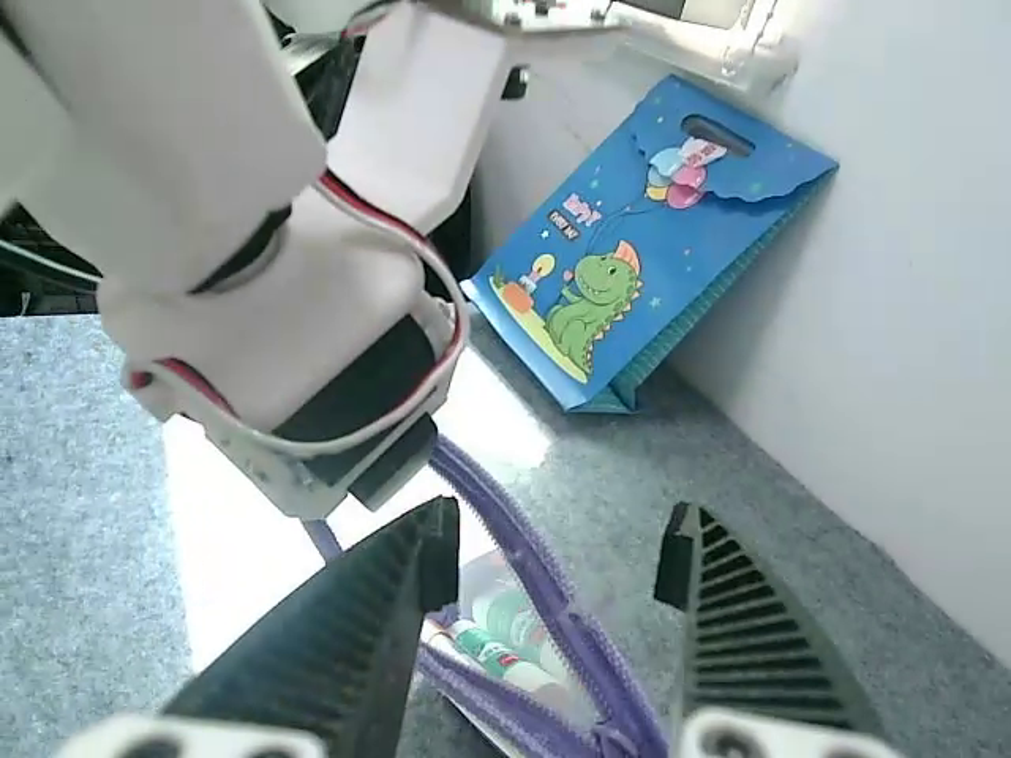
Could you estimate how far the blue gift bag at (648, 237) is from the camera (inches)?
Approximately 20.9 in.
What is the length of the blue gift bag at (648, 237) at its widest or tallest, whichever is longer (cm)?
Best guess, 24.6 cm.
